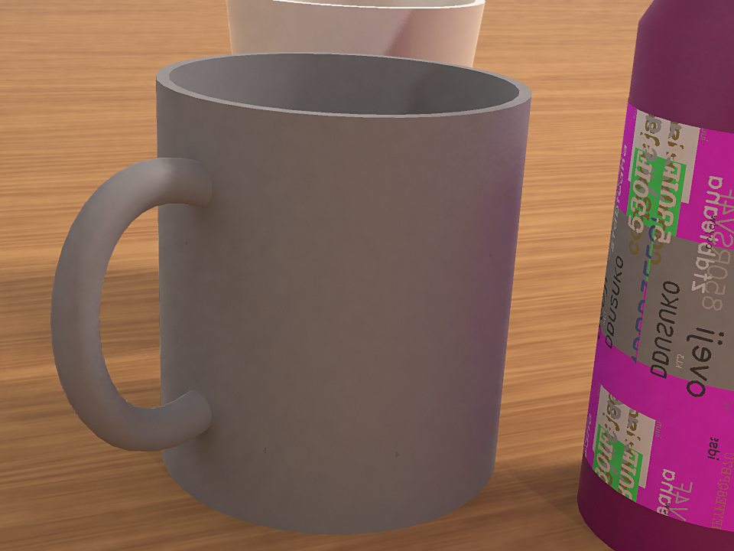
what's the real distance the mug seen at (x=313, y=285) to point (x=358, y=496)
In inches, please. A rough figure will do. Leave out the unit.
2
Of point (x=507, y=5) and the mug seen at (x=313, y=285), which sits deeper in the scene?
point (x=507, y=5)
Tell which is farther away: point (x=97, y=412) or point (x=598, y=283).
point (x=598, y=283)
